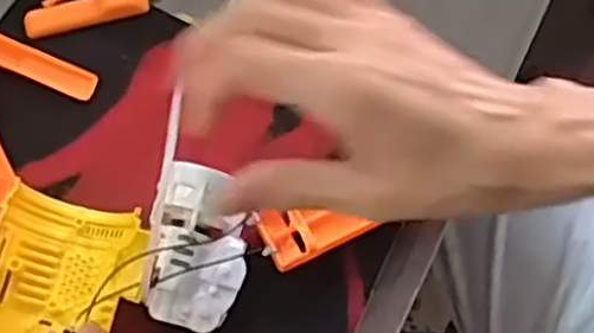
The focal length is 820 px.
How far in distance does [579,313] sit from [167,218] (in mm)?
282

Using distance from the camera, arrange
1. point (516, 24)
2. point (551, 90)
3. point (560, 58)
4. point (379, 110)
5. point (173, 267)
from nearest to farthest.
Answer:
1. point (379, 110)
2. point (551, 90)
3. point (173, 267)
4. point (516, 24)
5. point (560, 58)

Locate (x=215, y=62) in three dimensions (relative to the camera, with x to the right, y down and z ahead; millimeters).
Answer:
(-29, -37, 291)

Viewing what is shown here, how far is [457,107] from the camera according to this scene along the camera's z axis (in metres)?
0.29

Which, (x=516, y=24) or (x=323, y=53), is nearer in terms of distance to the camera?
(x=323, y=53)

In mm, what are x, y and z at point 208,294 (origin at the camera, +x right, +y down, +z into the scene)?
(-39, 56, 357)

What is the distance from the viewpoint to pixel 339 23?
298mm

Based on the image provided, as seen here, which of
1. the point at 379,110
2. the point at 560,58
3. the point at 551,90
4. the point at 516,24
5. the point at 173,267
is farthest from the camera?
the point at 560,58

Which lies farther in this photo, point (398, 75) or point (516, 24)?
point (516, 24)

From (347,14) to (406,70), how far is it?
1.29 inches

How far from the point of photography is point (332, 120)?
11.25 inches

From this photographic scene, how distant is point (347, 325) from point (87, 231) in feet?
0.42

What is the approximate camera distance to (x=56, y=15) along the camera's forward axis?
415 millimetres

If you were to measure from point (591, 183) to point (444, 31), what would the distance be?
185 millimetres

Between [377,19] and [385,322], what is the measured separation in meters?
0.14

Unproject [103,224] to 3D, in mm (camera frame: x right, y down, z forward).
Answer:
(-90, 27, 382)

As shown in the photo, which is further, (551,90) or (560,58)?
(560,58)

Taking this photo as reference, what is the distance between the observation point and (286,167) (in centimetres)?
29.3

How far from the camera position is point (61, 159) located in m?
0.40

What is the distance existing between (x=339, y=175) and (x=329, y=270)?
0.09m

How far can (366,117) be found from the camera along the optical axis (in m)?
0.28

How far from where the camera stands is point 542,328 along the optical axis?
0.52 m

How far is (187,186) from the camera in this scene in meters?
0.36
